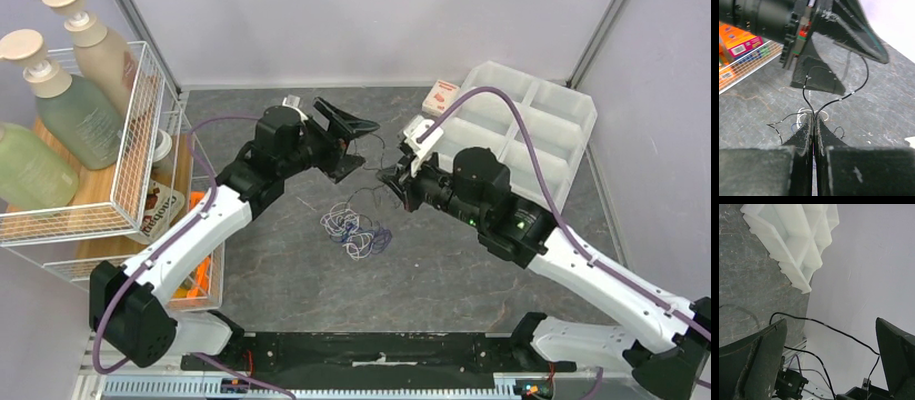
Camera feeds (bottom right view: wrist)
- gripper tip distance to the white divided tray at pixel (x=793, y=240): 42.7 centimetres
